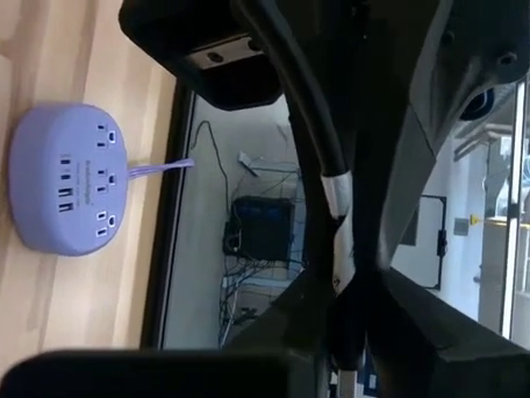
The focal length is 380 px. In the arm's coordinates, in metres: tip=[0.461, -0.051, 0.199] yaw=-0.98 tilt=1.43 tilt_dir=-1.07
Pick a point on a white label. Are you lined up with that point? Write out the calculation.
White label: pixel (341, 249)
Where the gripper would land, going straight down: left of the image
Gap right in the image ~ -0.012 m (measured parallel to the ground, though from here the point appears right of the landing spot)
Gap up in the image ~ 0.016 m
Image right, in the arm's axes = (cos(yaw), sin(yaw)) = (cos(-0.98), sin(-0.98)) = (0.557, -0.830)
Image up, in the arm's axes = (-sin(yaw), cos(yaw)) = (0.830, 0.557)
Move = gap right * image right + gap up * image up = -0.012 * (0.557, -0.830) + 0.016 * (0.830, 0.557) = (0.007, 0.019) m
Target = tip + move = (0.461, -0.051) + (0.007, 0.019) = (0.468, -0.032) m
Length of the move = sqrt(0.007**2 + 0.019**2) = 0.02025 m
Lined up (within 0.02 m)? 0.02025 >= 0.02, so no
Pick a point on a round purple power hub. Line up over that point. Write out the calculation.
Round purple power hub: pixel (65, 175)
Where the gripper would land, going straight down: left of the image
Gap right in the image ~ 0.115 m
Gap up in the image ~ -0.024 m
Image right, in the arm's axes = (cos(yaw), sin(yaw)) = (cos(-0.98), sin(-0.98)) = (0.557, -0.830)
Image up, in the arm's axes = (-sin(yaw), cos(yaw)) = (0.830, 0.557)
Move = gap right * image right + gap up * image up = 0.115 * (0.557, -0.830) + (-0.024) * (0.830, 0.557) = (0.044, -0.109) m
Target = tip + move = (0.461, -0.051) + (0.044, -0.109) = (0.505, -0.160) m
Length of the move = sqrt(0.044**2 + (-0.109)**2) = 0.118 m
Lined up to begin with (within 0.02 m)? 0.118 >= 0.02, so no
